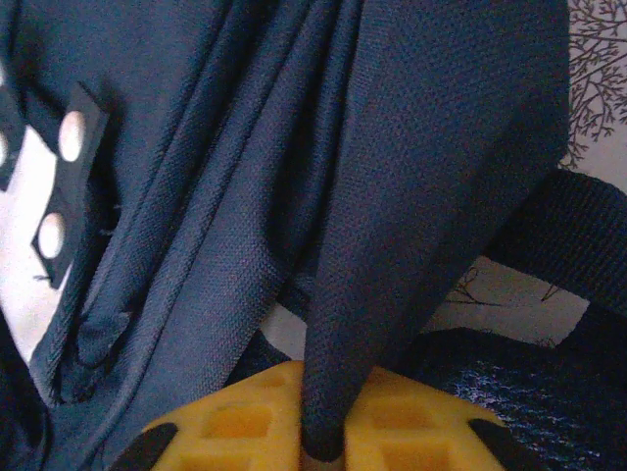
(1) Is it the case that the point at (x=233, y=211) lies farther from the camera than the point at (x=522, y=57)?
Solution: yes
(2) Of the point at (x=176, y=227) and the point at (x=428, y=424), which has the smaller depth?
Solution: point at (x=428, y=424)
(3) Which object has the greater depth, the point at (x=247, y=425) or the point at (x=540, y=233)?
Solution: point at (x=540, y=233)
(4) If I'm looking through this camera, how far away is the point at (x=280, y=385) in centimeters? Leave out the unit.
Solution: 7.8
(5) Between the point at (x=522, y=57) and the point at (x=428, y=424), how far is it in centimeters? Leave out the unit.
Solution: 6.5
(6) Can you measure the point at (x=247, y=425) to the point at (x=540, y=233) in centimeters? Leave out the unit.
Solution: 7.9
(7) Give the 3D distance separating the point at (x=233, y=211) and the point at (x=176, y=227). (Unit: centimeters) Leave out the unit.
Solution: 2.4
